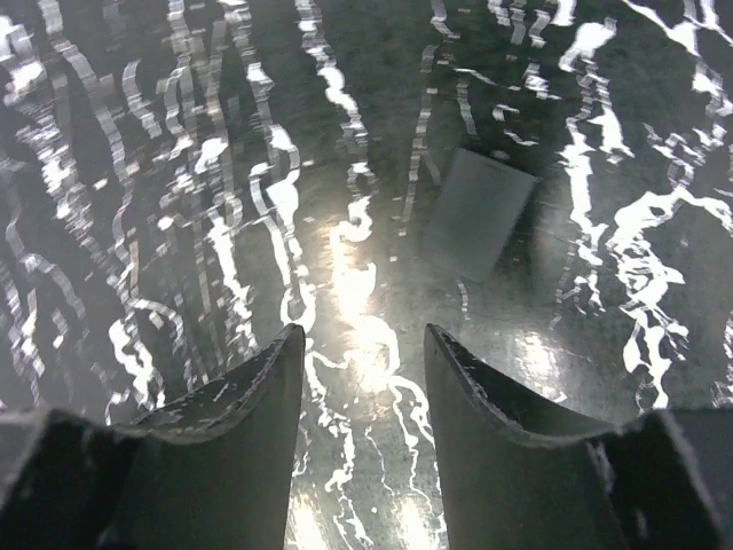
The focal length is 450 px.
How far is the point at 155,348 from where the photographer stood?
29.4 centimetres

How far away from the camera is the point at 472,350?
0.24 m

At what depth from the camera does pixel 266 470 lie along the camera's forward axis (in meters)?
0.09

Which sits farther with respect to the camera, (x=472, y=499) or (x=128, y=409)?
(x=128, y=409)

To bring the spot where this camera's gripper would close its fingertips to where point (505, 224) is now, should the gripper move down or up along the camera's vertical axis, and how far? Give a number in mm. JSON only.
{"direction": "up", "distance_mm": 46}

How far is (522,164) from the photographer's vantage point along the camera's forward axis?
20.6 centimetres

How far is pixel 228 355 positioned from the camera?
280 mm

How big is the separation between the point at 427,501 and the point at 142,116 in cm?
27.9

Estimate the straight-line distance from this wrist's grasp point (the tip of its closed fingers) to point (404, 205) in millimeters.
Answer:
96

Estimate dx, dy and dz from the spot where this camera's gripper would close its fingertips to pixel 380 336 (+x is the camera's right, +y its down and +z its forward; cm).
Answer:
(0.7, 1.2, 9.9)

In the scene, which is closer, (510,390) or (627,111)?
(510,390)

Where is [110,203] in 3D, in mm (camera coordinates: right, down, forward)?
(-160, -47, 273)

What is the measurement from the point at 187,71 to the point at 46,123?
0.11 m

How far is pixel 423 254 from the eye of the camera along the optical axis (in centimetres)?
22.9

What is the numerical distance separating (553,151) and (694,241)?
0.07 metres

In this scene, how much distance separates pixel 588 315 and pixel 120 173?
0.889 feet

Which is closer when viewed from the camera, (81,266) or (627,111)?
(627,111)

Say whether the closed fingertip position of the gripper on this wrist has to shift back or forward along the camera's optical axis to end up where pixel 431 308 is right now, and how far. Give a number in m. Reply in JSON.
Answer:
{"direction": "forward", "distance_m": 0.087}

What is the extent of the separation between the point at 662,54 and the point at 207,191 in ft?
0.74

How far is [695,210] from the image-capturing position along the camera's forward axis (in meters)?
0.19

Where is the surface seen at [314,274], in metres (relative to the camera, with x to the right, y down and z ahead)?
(-0.031, -0.003, 0.249)

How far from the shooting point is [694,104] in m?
0.18

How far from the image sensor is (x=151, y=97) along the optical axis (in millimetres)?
246

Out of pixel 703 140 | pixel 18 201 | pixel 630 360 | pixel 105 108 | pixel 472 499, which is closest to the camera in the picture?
pixel 472 499

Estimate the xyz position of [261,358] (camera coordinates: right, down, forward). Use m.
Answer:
(-0.027, 0.019, 0.111)

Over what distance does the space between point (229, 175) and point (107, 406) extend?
0.660 feet

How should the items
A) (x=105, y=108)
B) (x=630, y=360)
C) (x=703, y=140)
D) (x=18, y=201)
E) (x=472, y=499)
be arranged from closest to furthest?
(x=472, y=499)
(x=703, y=140)
(x=630, y=360)
(x=105, y=108)
(x=18, y=201)
